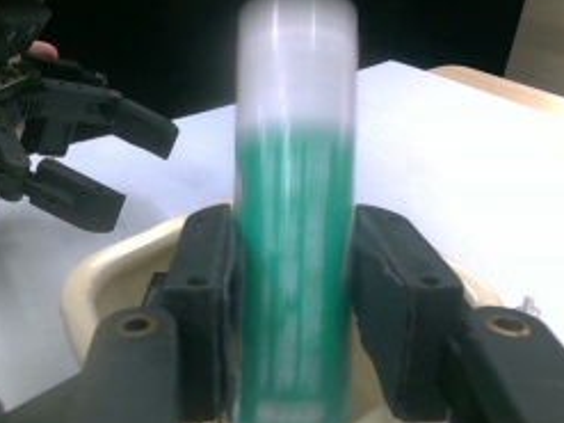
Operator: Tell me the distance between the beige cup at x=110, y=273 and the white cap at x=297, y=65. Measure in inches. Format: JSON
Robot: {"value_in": 2.6}
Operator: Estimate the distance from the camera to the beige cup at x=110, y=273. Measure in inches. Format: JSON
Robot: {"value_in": 4.7}
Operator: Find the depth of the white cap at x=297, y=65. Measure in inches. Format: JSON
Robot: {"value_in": 3.6}
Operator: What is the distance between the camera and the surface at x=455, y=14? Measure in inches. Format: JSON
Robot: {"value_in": 44.9}
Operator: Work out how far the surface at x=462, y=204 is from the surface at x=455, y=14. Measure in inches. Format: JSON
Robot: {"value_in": 37.7}
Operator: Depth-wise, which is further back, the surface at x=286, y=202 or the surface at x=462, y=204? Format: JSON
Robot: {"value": "surface at x=462, y=204"}
